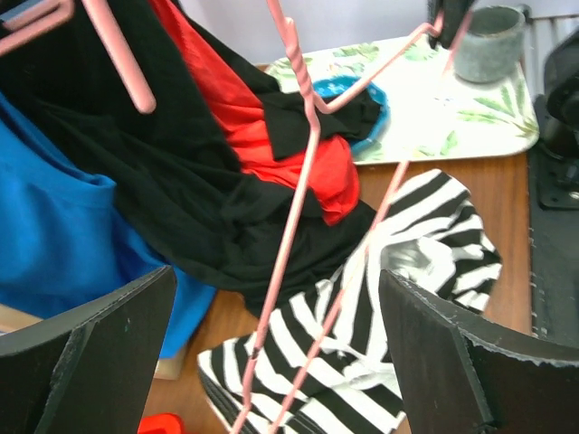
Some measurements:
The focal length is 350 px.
**I'd like the distance from the camera to point (339, 371). Use meters.**
0.36 m

**Depth estimate for point (69, 116), please. Use meters.**
0.36 m

**point (488, 44) further than 0.3 m from cam**
yes

**nearer the camera? point (77, 371) or point (498, 316)**
point (77, 371)

